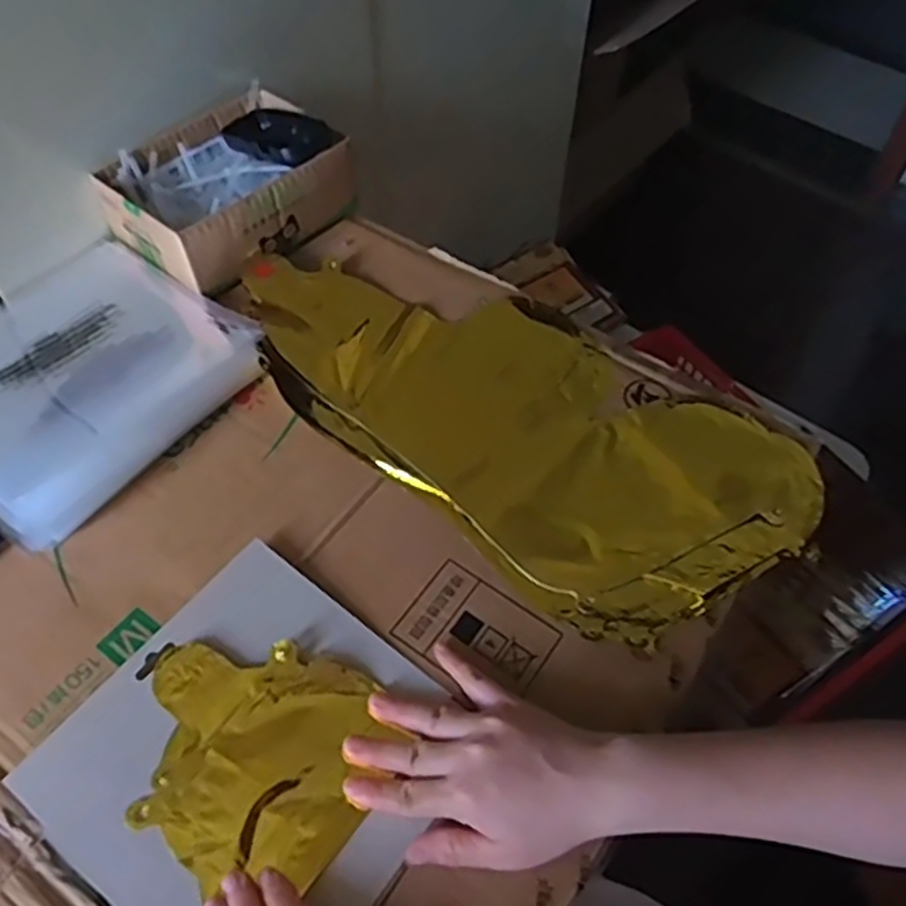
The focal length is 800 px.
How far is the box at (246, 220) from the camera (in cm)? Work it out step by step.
Edge pixels: (144, 258), (345, 138)
Actual span ≈ 20.1 cm
Span in the image = √((345 - 144)² + (258 - 138)²) = 234 px
Distance = focal length × actual span / span in the image = 800 × 20.1 / 234 = 68.7 cm
